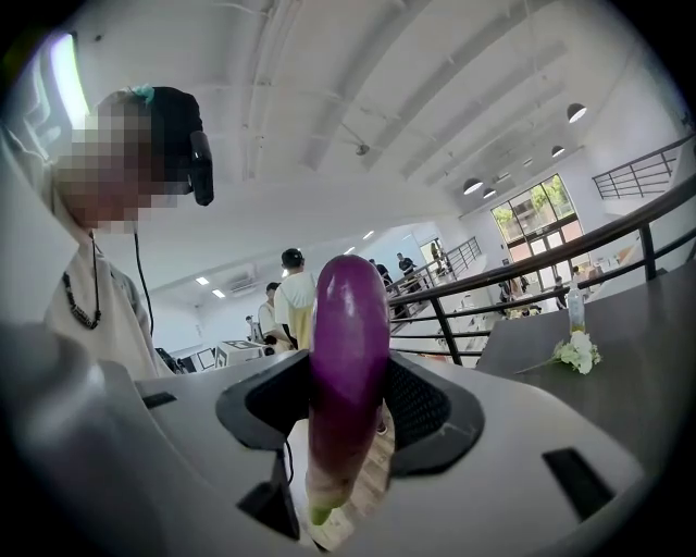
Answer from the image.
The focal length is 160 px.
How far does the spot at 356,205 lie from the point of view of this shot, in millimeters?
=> 3365 mm
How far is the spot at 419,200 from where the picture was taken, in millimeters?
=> 4713 mm
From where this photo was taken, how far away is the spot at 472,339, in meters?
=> 4.020 m
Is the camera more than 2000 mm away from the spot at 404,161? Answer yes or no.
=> Yes
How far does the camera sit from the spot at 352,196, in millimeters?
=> 3375 mm
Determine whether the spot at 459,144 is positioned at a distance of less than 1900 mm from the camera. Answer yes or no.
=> No
